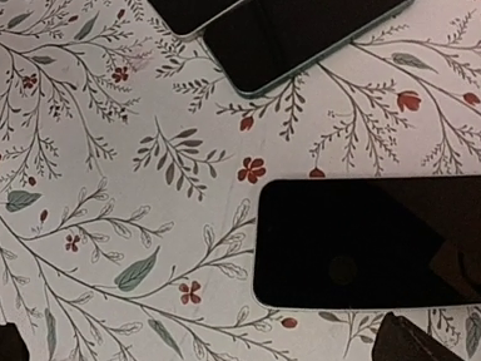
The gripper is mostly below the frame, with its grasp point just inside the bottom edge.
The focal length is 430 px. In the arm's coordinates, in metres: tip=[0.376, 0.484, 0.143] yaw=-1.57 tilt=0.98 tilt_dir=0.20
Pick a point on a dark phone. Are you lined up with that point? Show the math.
Dark phone: at (397, 242)
Where the gripper would land if it went straight down: (269, 348)
Offset right in the picture ~ 0.072 m
Offset up in the picture ~ 0.046 m
Picture right, in the arm's axes = (cos(yaw), sin(yaw)) = (cos(-1.57), sin(-1.57)) = (0.001, -1.000)
Picture up, in the arm's axes = (-sin(yaw), cos(yaw)) = (1.000, 0.001)
Move = offset right * picture right + offset up * picture up = 0.072 * (0.001, -1.000) + 0.046 * (1.000, 0.001) = (0.046, -0.072) m
Goal = tip + move = (0.376, 0.484) + (0.046, -0.072) = (0.422, 0.412) m
Distance to move = sqrt(0.046**2 + (-0.072)**2) = 0.085 m
Lined up (within 0.02 m)? 0.085 >= 0.02, so no
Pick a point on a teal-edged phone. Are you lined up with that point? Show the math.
Teal-edged phone: at (267, 40)
Where the gripper would land if it went straight down: (269, 348)
Offset right in the picture ~ 0.018 m
Offset up in the picture ~ 0.187 m
Picture right, in the arm's axes = (cos(yaw), sin(yaw)) = (cos(-1.57), sin(-1.57)) = (0.001, -1.000)
Picture up, in the arm's axes = (-sin(yaw), cos(yaw)) = (1.000, 0.001)
Move = offset right * picture right + offset up * picture up = 0.018 * (0.001, -1.000) + 0.187 * (1.000, 0.001) = (0.187, -0.018) m
Goal = tip + move = (0.376, 0.484) + (0.187, -0.018) = (0.563, 0.466) m
Distance to move = sqrt(0.187**2 + (-0.018)**2) = 0.188 m
Lined up (within 0.02 m)? 0.188 >= 0.02, so no
